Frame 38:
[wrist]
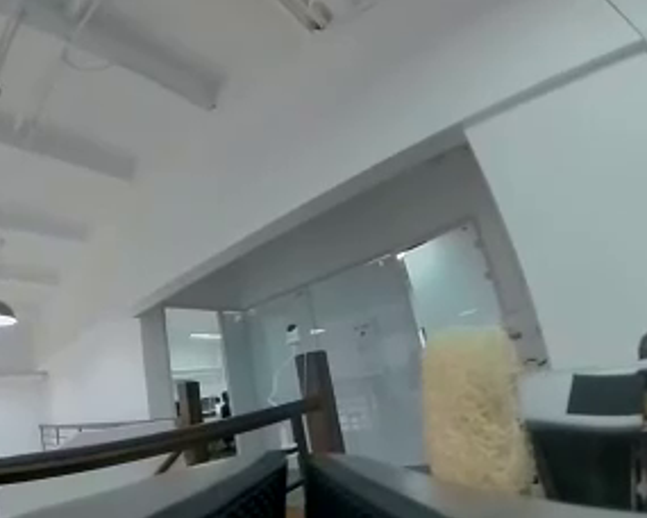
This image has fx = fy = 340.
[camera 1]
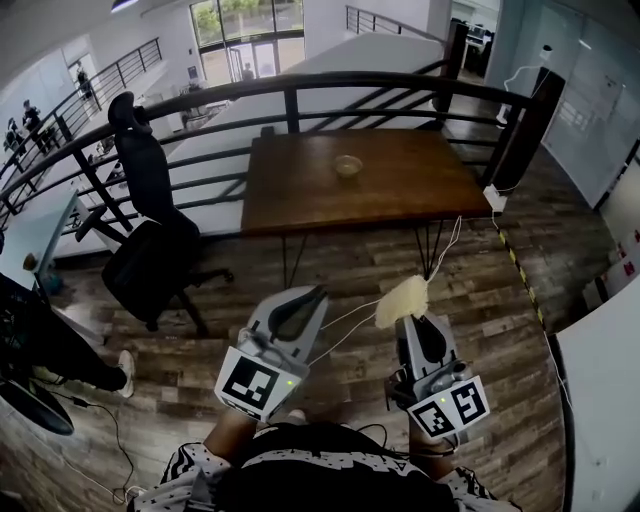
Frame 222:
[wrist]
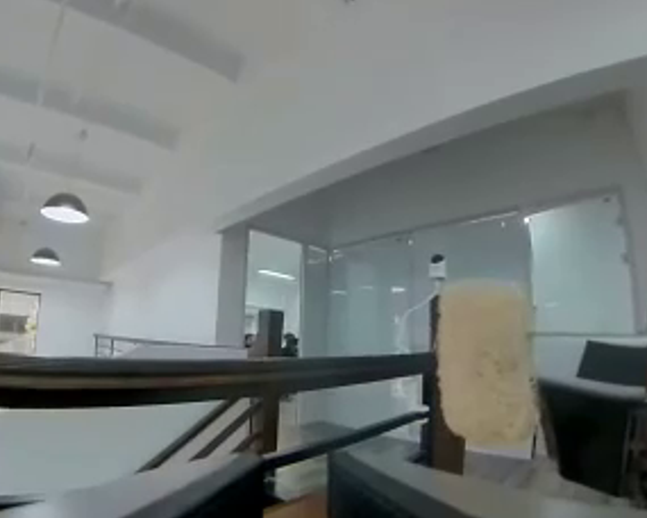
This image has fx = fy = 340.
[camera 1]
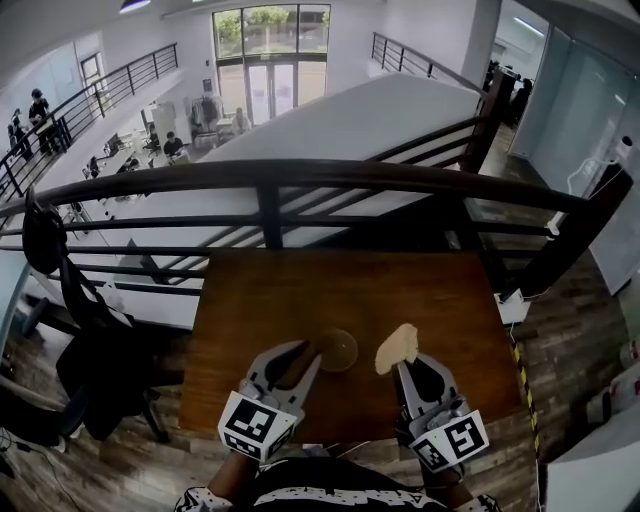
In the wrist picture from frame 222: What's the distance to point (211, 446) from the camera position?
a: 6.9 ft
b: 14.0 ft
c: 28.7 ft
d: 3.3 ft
a
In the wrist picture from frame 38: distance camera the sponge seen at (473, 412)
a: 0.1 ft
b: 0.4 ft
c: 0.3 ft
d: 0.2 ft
b
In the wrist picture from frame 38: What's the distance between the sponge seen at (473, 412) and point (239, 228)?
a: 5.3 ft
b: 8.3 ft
b
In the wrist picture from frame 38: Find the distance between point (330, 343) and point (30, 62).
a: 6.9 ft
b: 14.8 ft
b
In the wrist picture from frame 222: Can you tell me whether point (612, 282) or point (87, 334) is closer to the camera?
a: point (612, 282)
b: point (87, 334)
a
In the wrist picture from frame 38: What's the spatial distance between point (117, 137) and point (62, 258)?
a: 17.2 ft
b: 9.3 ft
b
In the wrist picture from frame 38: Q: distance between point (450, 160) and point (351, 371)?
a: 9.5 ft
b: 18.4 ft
a
